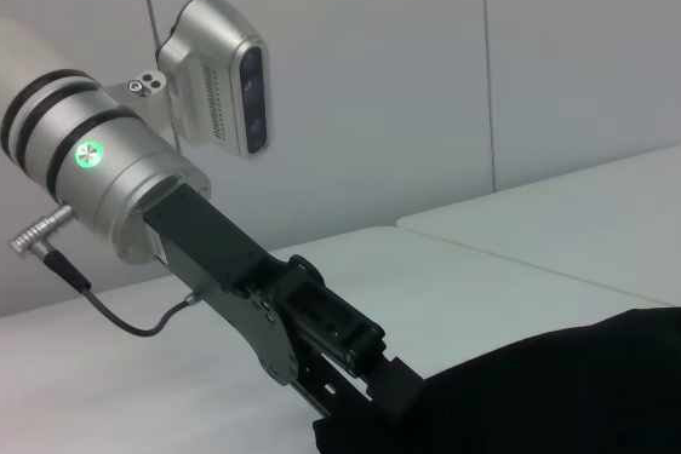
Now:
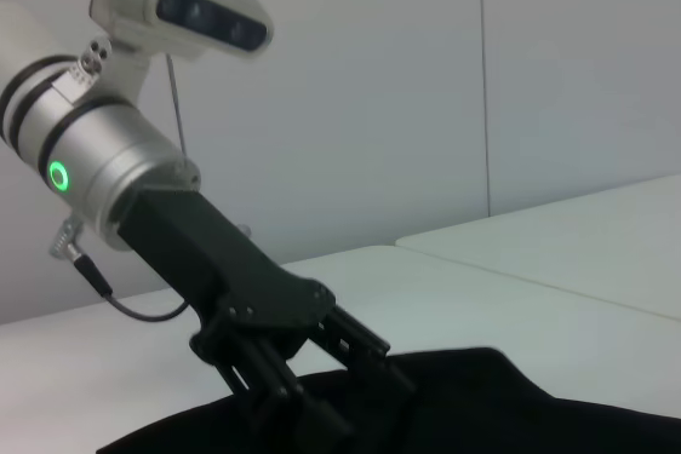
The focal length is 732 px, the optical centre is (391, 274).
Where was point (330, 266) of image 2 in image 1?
[326, 251]
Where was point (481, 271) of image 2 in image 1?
[481, 255]
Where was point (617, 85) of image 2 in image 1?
[626, 51]
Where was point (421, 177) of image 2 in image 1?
[422, 153]
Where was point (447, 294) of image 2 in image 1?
[445, 282]
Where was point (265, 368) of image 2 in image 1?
moved
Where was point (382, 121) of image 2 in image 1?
[380, 97]
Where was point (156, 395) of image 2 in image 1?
[141, 397]
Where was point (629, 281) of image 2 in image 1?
[633, 265]
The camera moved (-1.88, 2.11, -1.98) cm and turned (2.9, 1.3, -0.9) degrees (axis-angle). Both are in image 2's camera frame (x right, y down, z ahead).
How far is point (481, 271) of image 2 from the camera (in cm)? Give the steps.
Same point in image 1: (481, 255)
Lens distortion: small
Without the rotation = (481, 255) rotated by (-2.9, -1.3, 0.9) degrees = (464, 293)
Shift in y = 293 - 271 = 22 px
Pixels from centre = 293 - 274 = 19 px
Depth = (focal length * move down - pixels from centre * move ahead) / shift = (732 * 2.11 - 19 * (-1.98)) / 22 = (1544.52 - (-37.62)) / 22 = 1582.14 / 22 = 71.9 cm
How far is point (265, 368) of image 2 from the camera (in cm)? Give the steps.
Same point in image 1: it moved, so can't triangulate
Estimated depth: about 32.8 cm
